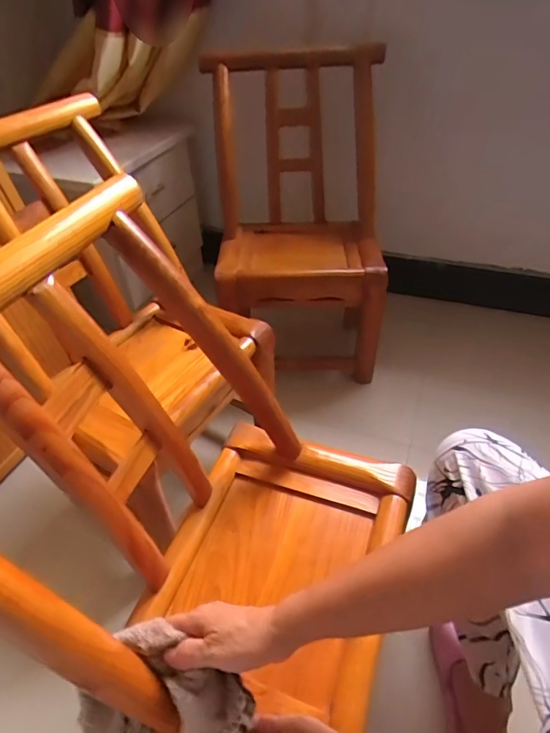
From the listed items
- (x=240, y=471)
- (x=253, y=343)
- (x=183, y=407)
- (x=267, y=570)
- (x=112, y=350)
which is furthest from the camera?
(x=253, y=343)

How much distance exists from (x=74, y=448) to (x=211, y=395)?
0.376 meters

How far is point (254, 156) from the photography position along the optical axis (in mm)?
1087

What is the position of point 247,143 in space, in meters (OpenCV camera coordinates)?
(-0.064, -0.519, 1.072)

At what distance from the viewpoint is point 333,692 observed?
44.7 centimetres

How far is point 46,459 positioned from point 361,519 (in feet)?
1.258

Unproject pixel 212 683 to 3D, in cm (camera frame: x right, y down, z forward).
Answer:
(-5.4, 27.3, 39.7)

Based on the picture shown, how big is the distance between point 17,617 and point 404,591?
0.915 feet

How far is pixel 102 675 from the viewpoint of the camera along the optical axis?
35.8 cm

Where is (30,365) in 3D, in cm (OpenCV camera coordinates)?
(-35.6, -0.2, 67.2)

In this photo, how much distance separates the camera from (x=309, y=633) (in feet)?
1.234

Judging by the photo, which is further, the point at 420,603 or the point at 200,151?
the point at 200,151

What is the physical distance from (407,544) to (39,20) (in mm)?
1299

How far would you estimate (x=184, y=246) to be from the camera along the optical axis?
5.042 ft

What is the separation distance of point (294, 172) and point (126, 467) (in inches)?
34.36

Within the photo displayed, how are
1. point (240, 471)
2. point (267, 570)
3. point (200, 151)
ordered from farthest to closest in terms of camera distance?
point (200, 151) → point (240, 471) → point (267, 570)

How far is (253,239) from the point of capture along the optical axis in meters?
1.099

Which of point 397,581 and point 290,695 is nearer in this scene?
point 397,581

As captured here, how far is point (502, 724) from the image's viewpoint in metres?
0.622

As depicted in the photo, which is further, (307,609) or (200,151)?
(200,151)

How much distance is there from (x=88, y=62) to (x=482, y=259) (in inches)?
41.64

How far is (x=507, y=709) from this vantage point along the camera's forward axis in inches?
24.59

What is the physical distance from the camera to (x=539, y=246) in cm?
114.3
